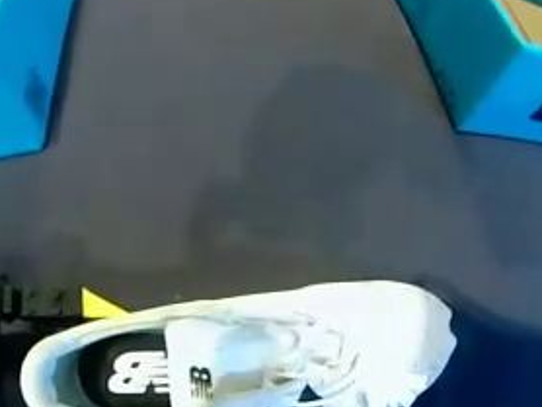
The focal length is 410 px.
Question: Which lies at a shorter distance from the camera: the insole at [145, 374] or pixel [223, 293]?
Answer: insole at [145, 374]

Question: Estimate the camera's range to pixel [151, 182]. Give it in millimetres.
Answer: 343

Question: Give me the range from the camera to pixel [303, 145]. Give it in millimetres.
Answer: 371

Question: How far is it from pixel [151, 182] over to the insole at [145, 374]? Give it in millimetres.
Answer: 167

